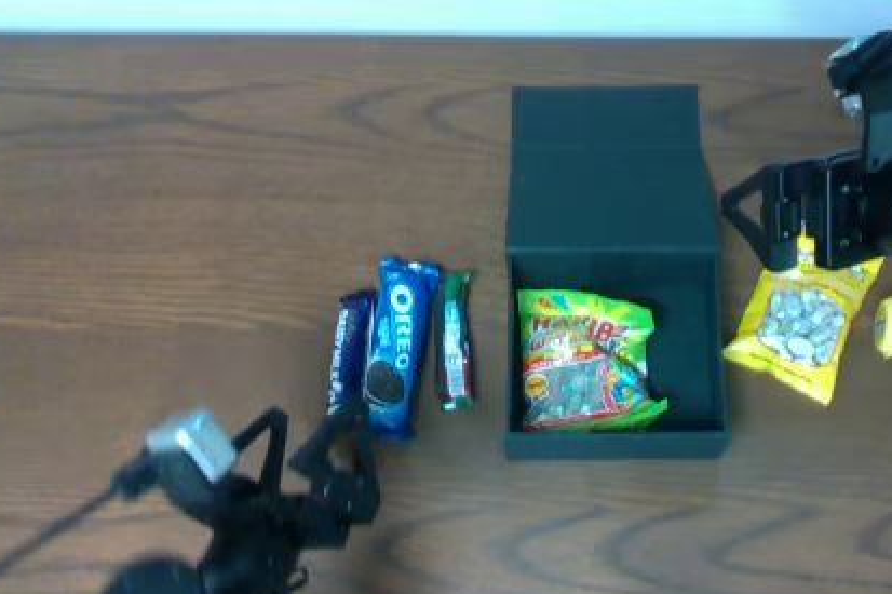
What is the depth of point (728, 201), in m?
0.648
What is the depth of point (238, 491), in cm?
64.3
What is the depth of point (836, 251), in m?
0.590
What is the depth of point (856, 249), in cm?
59.8
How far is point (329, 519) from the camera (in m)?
0.650
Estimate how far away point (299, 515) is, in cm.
62.2
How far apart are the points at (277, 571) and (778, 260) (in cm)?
37.2
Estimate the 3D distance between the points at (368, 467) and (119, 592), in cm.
17.5
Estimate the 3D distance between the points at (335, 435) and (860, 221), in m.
0.358
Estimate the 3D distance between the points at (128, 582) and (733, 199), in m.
0.427
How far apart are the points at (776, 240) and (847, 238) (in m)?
0.042
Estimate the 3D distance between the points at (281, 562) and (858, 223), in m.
0.419
